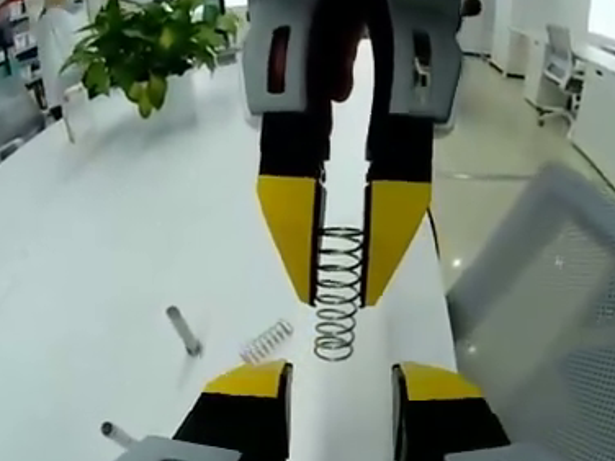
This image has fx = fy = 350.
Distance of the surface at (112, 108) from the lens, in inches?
38.4 in
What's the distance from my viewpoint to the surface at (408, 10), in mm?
101 mm
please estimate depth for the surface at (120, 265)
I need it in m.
0.387 m
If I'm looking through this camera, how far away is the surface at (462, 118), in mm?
2617 mm
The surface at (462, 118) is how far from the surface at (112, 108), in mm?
2626 mm
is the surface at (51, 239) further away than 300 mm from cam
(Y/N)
Y
